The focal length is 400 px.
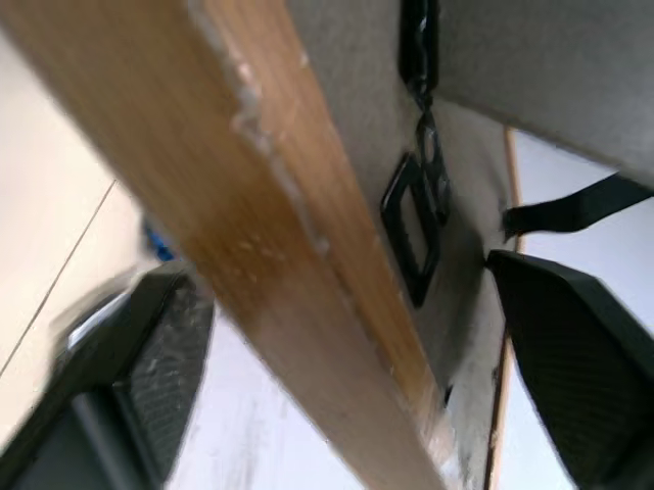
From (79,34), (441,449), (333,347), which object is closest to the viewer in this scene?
(79,34)

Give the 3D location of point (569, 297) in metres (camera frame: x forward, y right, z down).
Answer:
(0.071, 0.044, 0.009)

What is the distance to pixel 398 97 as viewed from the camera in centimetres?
6.6

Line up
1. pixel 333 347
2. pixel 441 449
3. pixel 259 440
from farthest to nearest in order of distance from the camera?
1. pixel 259 440
2. pixel 441 449
3. pixel 333 347

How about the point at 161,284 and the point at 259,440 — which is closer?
the point at 161,284

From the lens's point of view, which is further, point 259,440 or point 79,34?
point 259,440

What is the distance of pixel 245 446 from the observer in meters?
0.584

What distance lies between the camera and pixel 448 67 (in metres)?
0.065

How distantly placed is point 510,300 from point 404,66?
0.059 metres

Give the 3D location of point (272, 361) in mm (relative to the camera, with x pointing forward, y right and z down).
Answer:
(68, -8, 20)

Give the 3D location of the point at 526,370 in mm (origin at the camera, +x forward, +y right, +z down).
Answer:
(86, 44, 27)

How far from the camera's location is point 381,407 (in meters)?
0.067

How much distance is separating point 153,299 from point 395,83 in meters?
0.054

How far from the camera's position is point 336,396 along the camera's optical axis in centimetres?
7.0

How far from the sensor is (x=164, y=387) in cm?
6.7

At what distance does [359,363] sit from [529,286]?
0.047 m

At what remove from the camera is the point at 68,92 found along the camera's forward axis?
44 mm

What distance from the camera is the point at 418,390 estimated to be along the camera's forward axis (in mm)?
65

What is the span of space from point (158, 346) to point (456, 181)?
7.5 cm

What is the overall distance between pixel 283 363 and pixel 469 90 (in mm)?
55

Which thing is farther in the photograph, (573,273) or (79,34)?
(573,273)

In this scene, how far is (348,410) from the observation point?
72 mm

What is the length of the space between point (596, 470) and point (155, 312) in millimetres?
76
